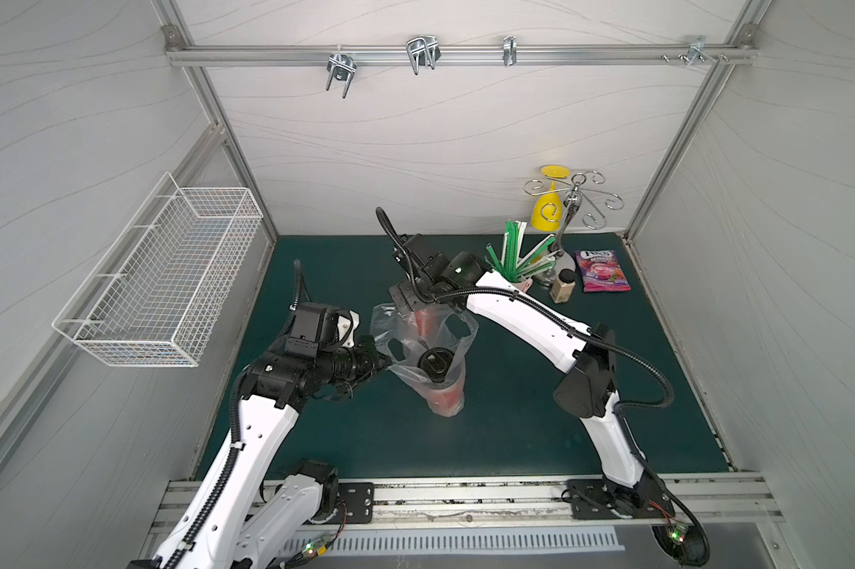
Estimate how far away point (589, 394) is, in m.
0.508
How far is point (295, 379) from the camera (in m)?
0.484
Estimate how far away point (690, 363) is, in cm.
100.7
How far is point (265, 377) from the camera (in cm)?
48.7
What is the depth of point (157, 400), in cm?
73.2
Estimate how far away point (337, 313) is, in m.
0.587
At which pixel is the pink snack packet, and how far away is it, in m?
(600, 271), 1.119 m
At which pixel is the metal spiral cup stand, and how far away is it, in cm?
(559, 260), 110.6 cm
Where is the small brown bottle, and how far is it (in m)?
(562, 287), 1.020 m
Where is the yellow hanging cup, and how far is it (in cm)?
(550, 202), 104.6 cm
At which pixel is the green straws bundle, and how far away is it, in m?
(514, 269), 1.032 m
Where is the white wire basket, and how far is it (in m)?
(158, 298), 0.694 m
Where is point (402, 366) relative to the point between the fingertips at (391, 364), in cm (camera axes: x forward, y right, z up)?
-1.2, 2.2, -0.1
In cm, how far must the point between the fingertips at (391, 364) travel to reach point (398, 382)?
3.7
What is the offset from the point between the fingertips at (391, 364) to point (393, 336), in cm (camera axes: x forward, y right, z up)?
5.2, -0.2, 4.5
